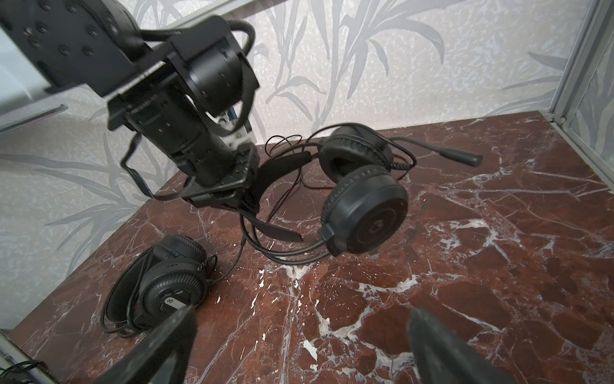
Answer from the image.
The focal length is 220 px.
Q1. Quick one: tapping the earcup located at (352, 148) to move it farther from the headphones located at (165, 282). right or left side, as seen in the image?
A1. left

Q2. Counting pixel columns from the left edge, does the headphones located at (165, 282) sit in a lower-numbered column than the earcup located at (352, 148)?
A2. yes

